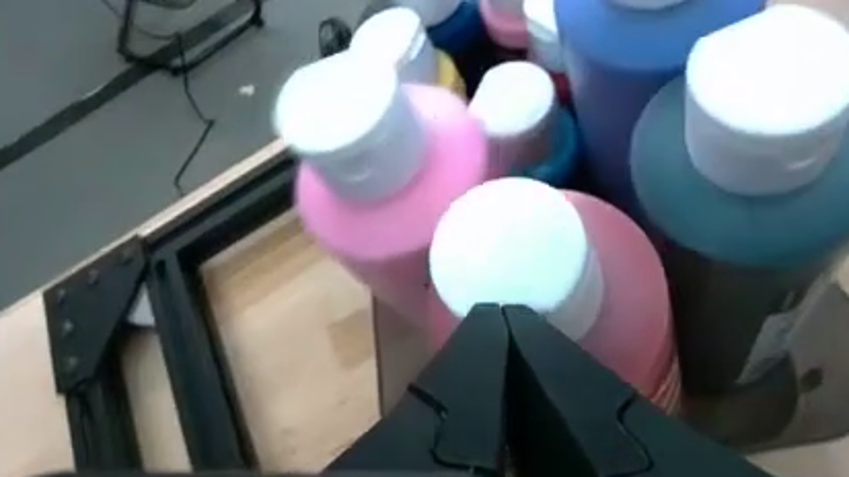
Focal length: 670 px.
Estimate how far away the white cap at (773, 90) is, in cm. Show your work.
Real span ≈ 3.0 cm
Edge pixels: (770, 193), (777, 6)
Span in the image = √((777 − 770)² + (193 − 6)²) = 187 px
Depth = focal length × real span / span in the image = 670 × 3.0 / 187 = 10.7 cm
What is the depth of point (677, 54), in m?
0.134
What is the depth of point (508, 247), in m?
0.107
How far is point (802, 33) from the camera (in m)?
0.101
